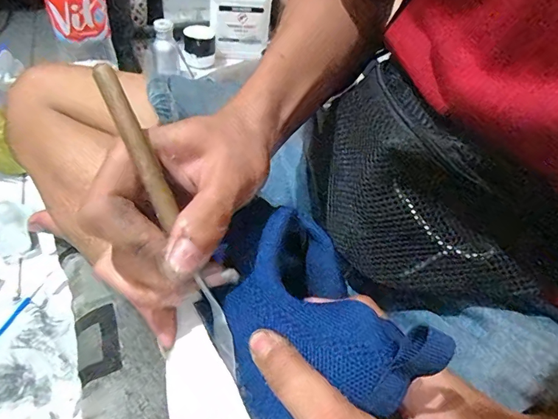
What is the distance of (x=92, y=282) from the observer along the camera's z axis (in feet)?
1.33

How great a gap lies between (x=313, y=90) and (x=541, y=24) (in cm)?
14.3

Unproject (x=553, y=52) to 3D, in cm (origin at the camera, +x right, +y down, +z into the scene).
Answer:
(12.4, -7.2, 19.6)

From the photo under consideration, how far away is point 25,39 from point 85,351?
35.61 inches

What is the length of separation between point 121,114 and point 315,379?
13.9 centimetres

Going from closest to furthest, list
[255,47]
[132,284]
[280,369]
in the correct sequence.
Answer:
[280,369], [132,284], [255,47]

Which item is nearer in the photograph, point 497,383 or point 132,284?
point 132,284

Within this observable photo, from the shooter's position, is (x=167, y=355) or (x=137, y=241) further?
(x=167, y=355)

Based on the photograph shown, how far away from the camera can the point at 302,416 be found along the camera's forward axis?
0.15 meters

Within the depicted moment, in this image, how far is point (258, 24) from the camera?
85.7cm

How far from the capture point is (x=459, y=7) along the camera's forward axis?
22.8cm

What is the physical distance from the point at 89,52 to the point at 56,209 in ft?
1.13

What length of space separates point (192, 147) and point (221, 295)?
7.5 cm

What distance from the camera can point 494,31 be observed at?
21.6 centimetres

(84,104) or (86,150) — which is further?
(84,104)

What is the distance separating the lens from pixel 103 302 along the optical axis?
15.17 inches

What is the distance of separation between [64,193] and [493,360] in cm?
36.7

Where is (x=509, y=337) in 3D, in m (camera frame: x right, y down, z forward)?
(0.148, 0.083, 0.277)

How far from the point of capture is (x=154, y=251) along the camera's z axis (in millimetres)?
176

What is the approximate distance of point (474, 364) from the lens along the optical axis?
0.26m

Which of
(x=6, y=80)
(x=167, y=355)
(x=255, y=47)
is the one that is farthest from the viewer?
(x=255, y=47)

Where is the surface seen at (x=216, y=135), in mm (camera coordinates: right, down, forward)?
(-33, -39, 214)

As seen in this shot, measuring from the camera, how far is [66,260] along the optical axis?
1.432 feet
